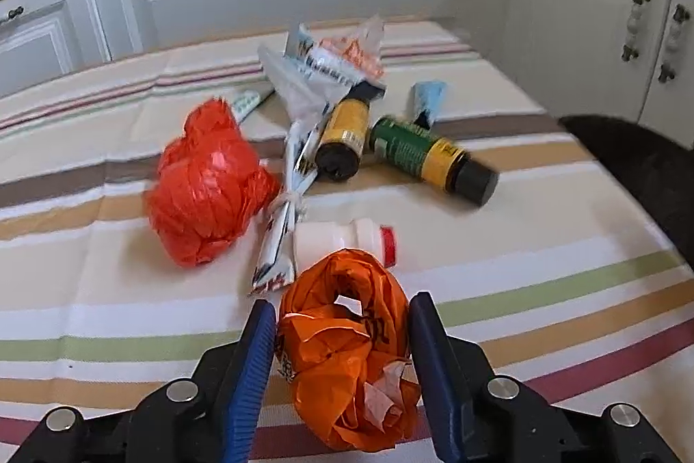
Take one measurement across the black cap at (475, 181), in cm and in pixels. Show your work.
True size ≈ 2.1 cm
Edge pixels: (456, 171), (493, 191)
Apparent size = √((493 - 456)² + (191 - 171)²) = 42 px
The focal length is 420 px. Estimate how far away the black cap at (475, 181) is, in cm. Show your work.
Depth = focal length × true size / apparent size = 420 × 2.1 / 42 = 21.0 cm
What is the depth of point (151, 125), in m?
0.285
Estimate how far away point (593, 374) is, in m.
0.128
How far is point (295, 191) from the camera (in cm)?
19.4
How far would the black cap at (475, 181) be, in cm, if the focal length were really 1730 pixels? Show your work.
Depth = focal length × true size / apparent size = 1730 × 2.1 / 42 = 86.5 cm
